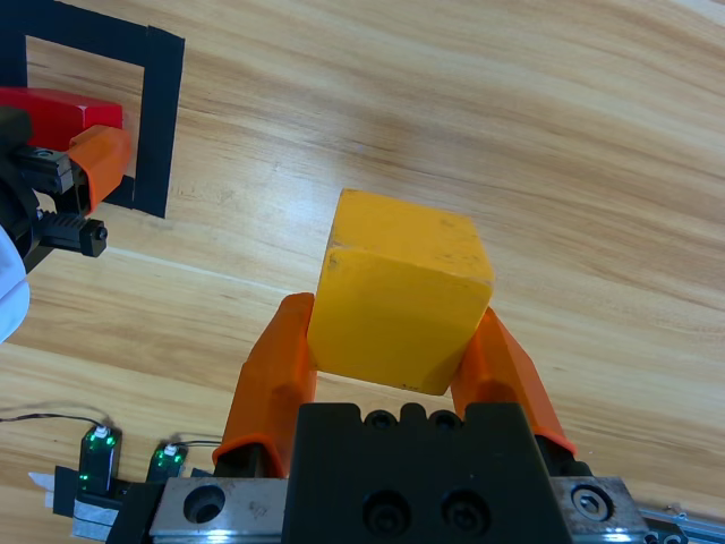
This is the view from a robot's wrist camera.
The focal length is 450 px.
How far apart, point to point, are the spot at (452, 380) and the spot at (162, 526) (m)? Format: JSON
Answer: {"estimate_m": 0.081}
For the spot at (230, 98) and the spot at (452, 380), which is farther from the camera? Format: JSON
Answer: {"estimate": "spot at (230, 98)"}
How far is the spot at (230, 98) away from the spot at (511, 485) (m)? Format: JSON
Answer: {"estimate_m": 0.242}
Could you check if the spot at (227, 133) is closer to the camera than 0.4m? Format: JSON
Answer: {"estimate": true}
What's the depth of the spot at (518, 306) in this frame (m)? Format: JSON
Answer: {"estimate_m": 0.297}
